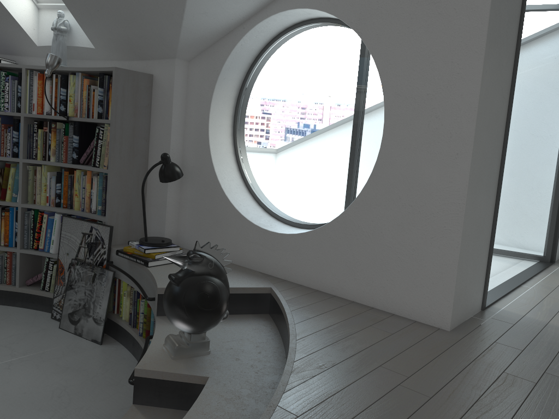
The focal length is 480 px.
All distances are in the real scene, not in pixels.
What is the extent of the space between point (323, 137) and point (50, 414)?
21220mm

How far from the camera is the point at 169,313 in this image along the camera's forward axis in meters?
2.31

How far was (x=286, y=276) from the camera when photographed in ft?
10.6

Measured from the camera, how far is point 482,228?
2733mm

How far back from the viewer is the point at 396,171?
8.85 ft

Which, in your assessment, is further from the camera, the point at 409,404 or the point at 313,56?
the point at 313,56

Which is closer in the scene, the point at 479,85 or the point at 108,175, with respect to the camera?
the point at 479,85

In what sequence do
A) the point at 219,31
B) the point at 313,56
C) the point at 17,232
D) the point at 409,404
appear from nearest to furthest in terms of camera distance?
the point at 409,404 → the point at 219,31 → the point at 17,232 → the point at 313,56

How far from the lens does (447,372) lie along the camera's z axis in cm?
204

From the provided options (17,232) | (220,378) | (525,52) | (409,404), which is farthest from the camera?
(525,52)

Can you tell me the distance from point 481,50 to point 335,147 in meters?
20.9

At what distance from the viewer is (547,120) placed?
2386 centimetres

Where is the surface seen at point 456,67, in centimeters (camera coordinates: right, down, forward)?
(90, -65, 247)

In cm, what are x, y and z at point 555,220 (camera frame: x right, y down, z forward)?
(255, 24, 447)

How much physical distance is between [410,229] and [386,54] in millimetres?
990

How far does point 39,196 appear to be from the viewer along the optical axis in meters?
4.11

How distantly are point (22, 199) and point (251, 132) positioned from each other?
29.4 m

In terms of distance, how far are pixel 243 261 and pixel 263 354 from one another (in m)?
1.07

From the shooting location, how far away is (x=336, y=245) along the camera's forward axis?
9.72 feet

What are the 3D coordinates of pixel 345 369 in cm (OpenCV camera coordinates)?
(27, 72, 199)

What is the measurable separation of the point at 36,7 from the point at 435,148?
3544 mm

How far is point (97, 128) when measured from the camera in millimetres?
3782
